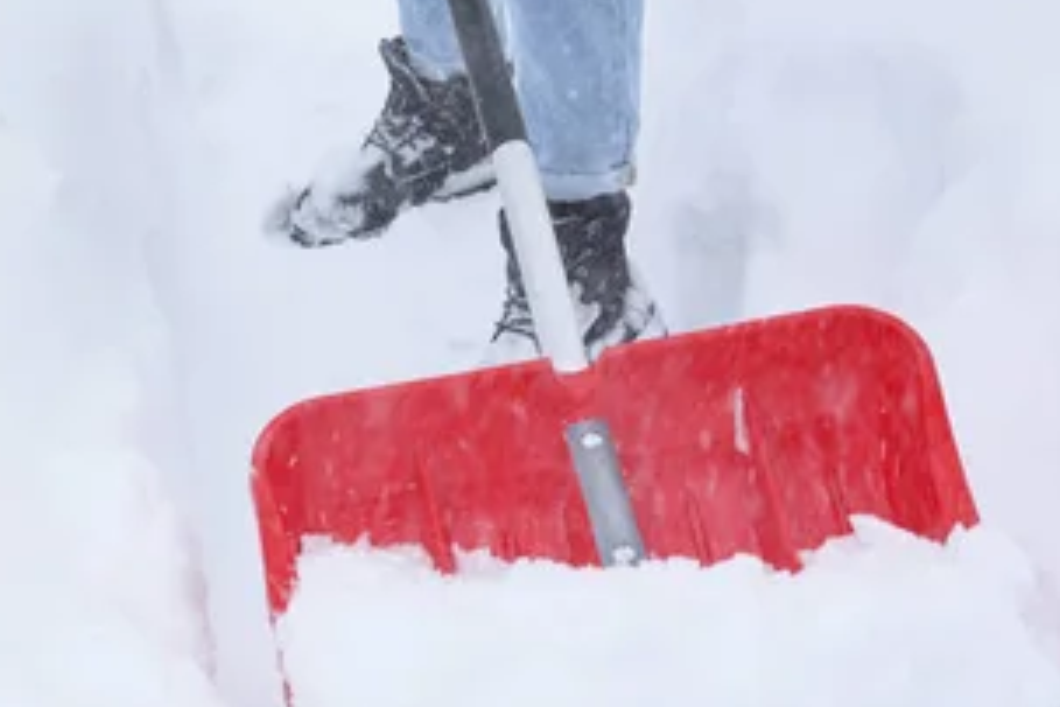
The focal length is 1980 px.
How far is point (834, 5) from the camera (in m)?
1.73
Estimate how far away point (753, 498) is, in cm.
136.4
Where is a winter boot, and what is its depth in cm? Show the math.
Position in the image: (397, 159)
Endpoints: (299, 243), (470, 96)
Apparent size = √((470 - 299)² + (243 - 96)²) = 225 px
True size ≈ 19.8 cm
Distance = focal length × true size / apparent size = 1980 × 19.8 / 225 = 174.2 cm
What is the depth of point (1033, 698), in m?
1.16
